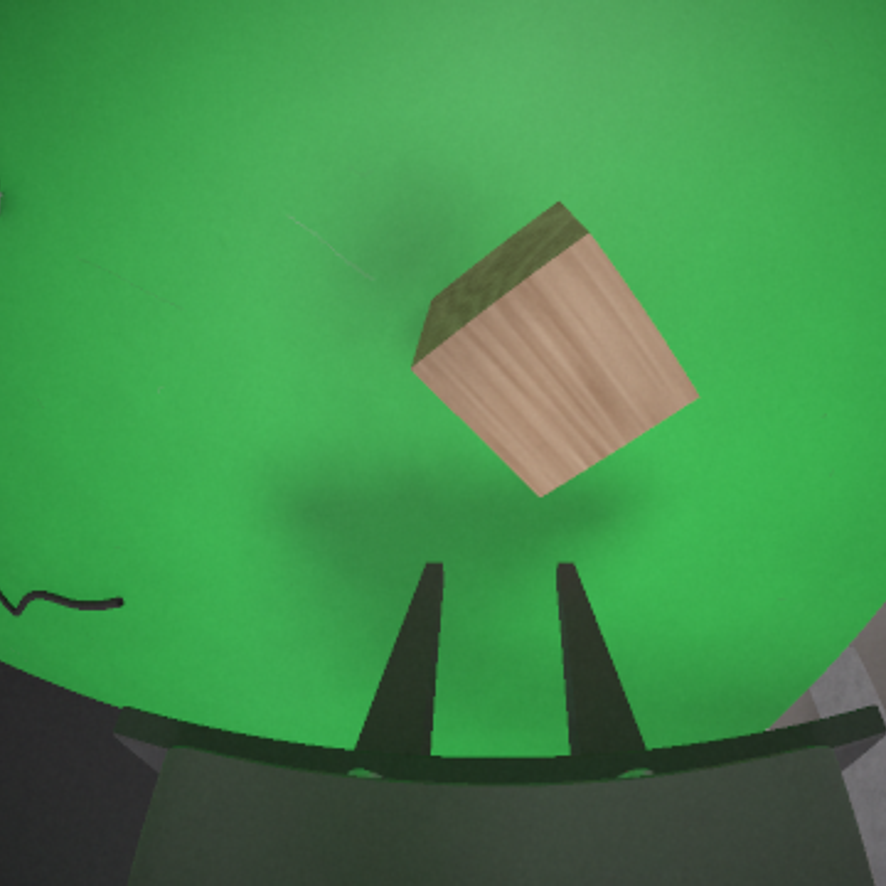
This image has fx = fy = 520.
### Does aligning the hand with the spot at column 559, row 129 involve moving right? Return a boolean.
true

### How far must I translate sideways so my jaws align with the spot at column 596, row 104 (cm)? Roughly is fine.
2 centimetres right to line up with the spot at column 596, row 104.

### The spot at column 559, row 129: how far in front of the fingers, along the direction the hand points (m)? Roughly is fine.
About 0.05 metres, forward only.

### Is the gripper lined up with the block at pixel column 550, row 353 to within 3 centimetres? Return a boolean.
false

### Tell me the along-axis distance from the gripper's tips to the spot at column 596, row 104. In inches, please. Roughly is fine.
The spot at column 596, row 104 is 2 inches ahead.

